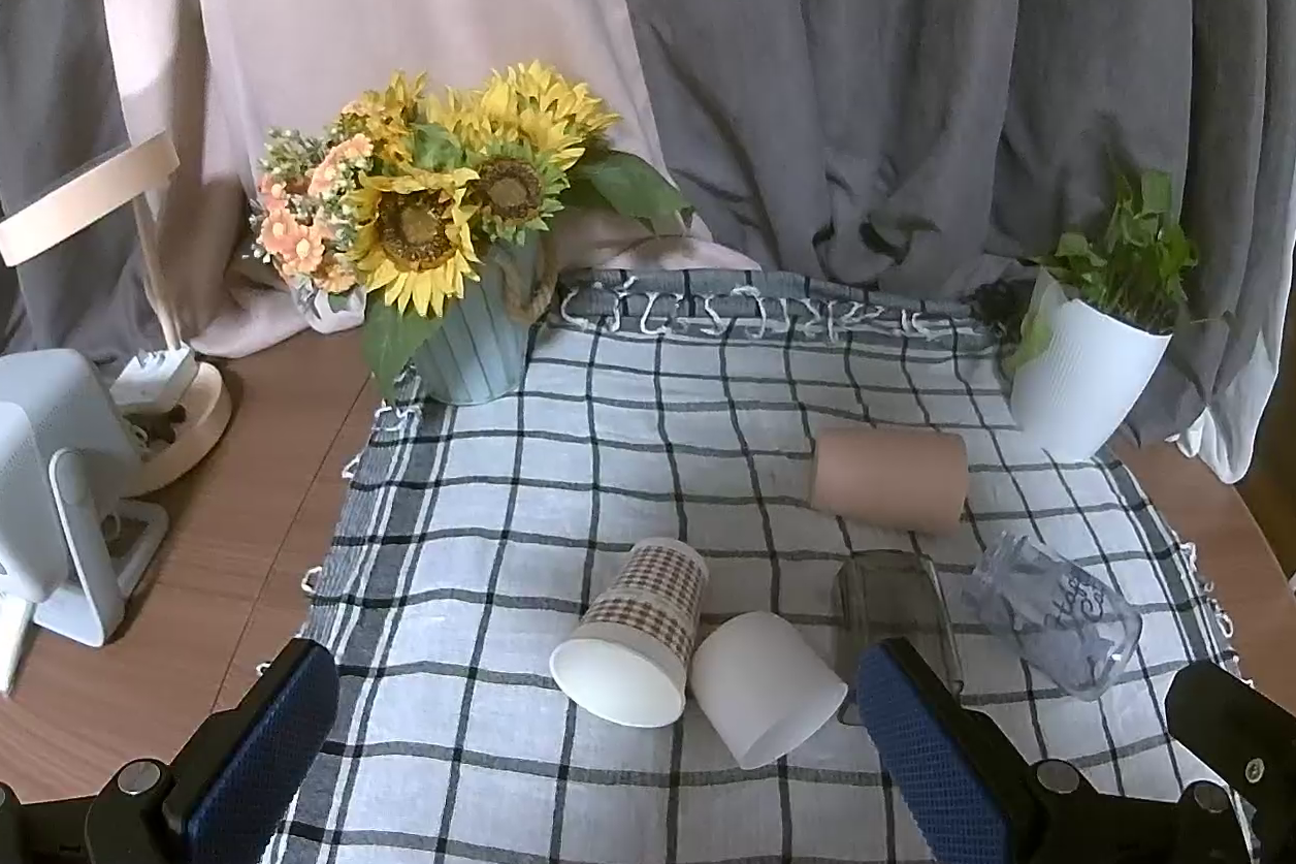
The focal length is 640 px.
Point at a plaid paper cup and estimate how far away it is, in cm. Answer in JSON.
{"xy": [624, 664], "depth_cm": 30.2}
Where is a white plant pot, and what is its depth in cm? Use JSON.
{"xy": [1082, 371], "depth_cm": 41.4}
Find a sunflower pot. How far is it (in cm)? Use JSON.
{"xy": [476, 356], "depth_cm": 51.0}
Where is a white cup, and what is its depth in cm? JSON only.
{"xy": [762, 688], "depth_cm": 28.7}
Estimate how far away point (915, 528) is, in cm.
41.2
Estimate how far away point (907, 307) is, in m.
0.59
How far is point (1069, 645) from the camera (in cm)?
29.1
